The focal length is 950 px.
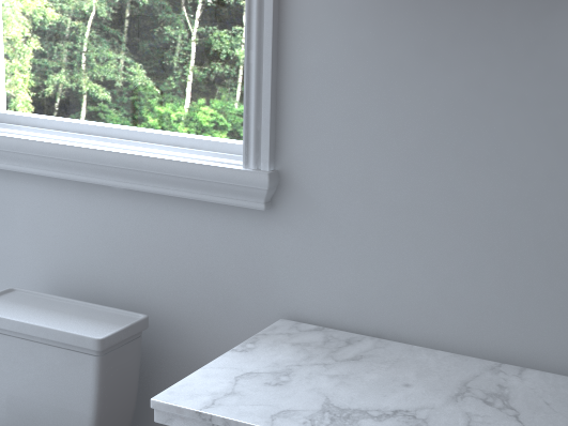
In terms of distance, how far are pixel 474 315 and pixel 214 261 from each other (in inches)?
27.1

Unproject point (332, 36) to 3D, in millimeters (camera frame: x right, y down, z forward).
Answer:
(110, -397, 2154)

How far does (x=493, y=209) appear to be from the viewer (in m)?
2.05

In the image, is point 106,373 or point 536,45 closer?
point 536,45

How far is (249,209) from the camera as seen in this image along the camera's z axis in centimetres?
235

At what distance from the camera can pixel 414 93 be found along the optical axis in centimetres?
208

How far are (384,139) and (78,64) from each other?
1277cm

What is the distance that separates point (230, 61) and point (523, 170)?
1250 centimetres

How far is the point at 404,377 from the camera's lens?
79.1 inches

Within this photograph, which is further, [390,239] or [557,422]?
[390,239]

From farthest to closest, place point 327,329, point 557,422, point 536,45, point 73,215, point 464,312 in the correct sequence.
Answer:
1. point 73,215
2. point 327,329
3. point 464,312
4. point 536,45
5. point 557,422

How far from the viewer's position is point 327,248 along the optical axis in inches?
89.2

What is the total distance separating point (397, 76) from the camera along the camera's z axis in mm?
2096

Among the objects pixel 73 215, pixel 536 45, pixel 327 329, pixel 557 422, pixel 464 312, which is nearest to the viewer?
pixel 557 422

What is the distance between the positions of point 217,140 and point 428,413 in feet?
3.01

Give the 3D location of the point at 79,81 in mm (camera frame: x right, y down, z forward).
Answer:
(-2964, -1913, 14354)

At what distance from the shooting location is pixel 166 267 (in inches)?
98.5

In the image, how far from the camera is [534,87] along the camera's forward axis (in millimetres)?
1955

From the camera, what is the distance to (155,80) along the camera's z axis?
1433cm

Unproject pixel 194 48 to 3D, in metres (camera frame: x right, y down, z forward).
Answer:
(-1.31, -2.42, 14.29)

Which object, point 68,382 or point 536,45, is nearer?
point 536,45

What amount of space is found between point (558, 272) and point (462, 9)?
0.60 metres

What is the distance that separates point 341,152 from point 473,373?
586 mm
